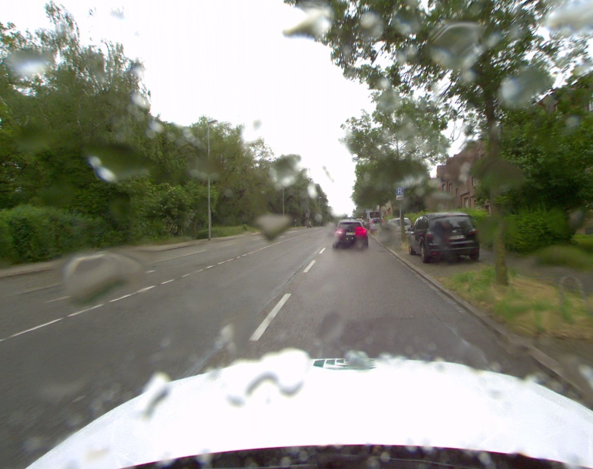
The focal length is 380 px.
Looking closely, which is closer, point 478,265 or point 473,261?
point 478,265

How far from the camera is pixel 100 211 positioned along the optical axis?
71.9 feet

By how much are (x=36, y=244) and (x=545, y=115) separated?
19.5 m

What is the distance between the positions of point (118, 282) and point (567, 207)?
14.4 m

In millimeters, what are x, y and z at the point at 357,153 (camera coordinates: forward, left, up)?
(19450, -3291, 4260)

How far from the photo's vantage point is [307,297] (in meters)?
7.43

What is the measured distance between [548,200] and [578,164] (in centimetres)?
148

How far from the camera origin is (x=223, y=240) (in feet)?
111

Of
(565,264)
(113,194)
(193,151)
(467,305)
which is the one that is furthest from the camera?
(193,151)

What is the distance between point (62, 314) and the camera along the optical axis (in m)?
6.82

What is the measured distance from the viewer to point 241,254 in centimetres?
1763

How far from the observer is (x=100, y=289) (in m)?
9.38

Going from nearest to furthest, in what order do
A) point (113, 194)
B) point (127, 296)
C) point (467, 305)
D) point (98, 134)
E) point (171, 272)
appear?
point (467, 305)
point (127, 296)
point (171, 272)
point (98, 134)
point (113, 194)

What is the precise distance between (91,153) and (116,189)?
250cm

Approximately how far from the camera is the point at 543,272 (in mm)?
8607

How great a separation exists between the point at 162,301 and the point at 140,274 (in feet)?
16.4

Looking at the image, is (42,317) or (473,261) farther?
(473,261)

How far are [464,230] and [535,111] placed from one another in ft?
16.0

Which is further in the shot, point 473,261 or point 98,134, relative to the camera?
point 98,134

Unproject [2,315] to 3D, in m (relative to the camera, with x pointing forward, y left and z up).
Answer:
(7.13, 4.94, -1.34)

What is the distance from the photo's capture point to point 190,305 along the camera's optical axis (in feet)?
23.2

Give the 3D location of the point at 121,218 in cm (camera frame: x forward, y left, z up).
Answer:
(2379, 1023, 97)

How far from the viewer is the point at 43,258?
17638 millimetres
